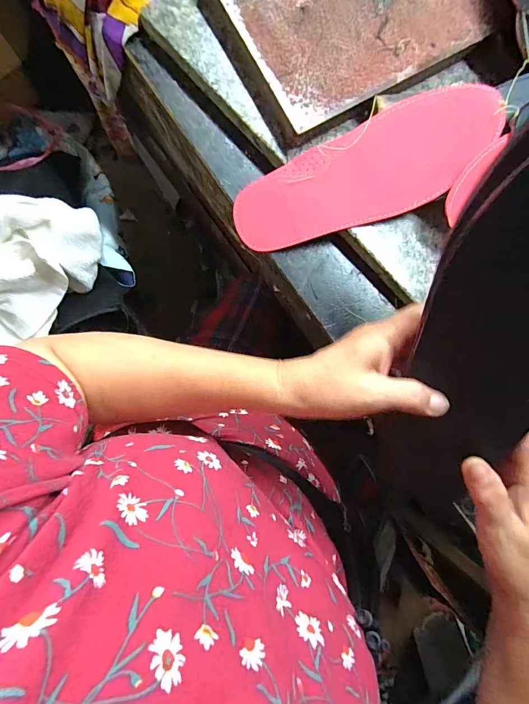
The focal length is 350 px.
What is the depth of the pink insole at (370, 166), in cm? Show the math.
Opposite edges: (240, 239), (504, 101)
Actual size ~ 28.4 cm
Apparent size = sqrt((504 - 240)**2 + (239 - 101)**2) = 298 px
Distance from the camera = focal length * actual size / apparent size = 350 * 28.4 / 298 = 33.4 cm
